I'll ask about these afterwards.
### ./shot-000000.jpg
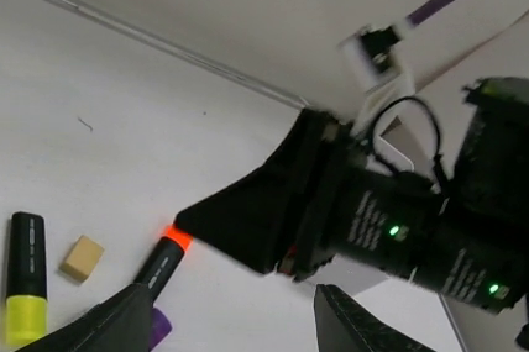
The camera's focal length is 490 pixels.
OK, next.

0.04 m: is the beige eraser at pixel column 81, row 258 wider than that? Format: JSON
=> {"estimate": false}
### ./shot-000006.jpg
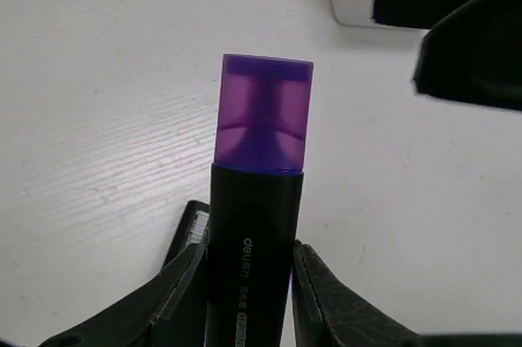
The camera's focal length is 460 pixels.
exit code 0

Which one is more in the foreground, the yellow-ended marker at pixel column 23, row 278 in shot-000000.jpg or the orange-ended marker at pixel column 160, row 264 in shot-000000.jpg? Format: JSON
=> {"estimate": "yellow-ended marker"}
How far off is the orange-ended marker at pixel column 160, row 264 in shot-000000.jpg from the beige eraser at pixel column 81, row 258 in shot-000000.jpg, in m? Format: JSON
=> {"estimate_m": 0.070}
